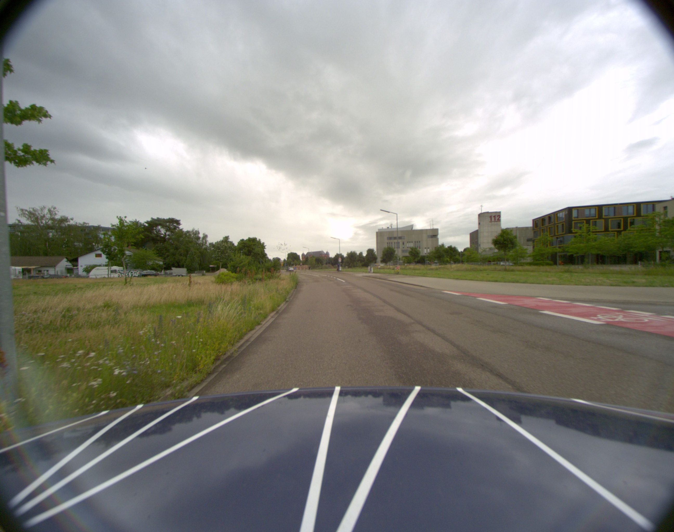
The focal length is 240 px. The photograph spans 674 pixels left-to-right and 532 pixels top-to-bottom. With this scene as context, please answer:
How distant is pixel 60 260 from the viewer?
54.0m

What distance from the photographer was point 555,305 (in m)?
8.23

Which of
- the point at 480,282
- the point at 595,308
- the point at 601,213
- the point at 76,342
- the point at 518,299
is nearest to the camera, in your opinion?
the point at 76,342

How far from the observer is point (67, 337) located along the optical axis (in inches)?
190

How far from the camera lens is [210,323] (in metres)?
5.53

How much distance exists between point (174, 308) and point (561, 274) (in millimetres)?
32252

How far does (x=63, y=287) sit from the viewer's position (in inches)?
814

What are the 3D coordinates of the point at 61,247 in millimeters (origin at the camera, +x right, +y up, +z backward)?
(-80480, 6075, -68792)

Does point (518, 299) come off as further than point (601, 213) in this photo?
No

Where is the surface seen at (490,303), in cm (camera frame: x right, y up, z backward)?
(587, -136, -914)

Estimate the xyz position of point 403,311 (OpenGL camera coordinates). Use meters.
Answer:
(2.29, -1.51, -8.25)

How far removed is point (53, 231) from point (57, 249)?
17.4 ft

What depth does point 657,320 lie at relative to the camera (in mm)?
5876

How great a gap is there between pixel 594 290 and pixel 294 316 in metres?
14.1

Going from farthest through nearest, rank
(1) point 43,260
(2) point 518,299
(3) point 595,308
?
(1) point 43,260 → (2) point 518,299 → (3) point 595,308

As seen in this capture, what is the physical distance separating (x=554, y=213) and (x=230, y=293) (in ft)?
303

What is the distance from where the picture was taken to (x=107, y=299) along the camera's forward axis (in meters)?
9.58

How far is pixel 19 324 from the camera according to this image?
496 centimetres

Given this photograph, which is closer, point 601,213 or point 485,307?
point 485,307

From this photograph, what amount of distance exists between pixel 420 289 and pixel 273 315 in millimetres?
9725

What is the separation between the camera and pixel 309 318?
787cm

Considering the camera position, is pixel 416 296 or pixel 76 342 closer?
pixel 76 342

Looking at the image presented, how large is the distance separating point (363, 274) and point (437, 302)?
28.6 meters
